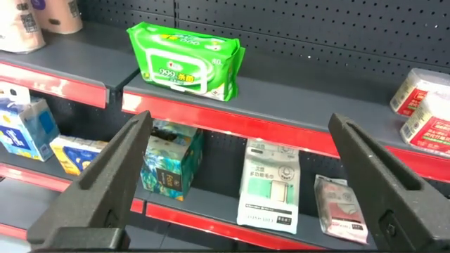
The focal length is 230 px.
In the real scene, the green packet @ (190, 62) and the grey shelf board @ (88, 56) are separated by 26 cm, point to point.
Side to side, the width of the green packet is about 11 cm.
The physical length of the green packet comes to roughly 18 cm.
